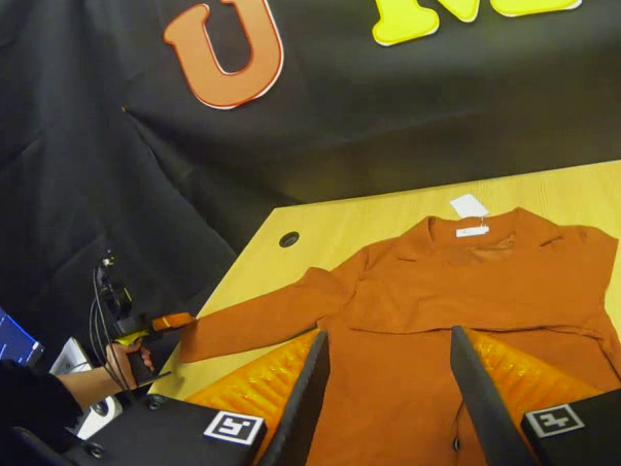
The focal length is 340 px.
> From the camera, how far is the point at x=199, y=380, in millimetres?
About 584mm.
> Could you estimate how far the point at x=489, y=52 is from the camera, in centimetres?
About 40cm.
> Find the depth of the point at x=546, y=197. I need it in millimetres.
About 487mm.
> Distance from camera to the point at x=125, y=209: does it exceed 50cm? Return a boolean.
True
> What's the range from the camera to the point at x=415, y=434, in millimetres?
About 303mm.
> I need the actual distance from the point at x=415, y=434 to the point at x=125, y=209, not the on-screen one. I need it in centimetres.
About 91cm.
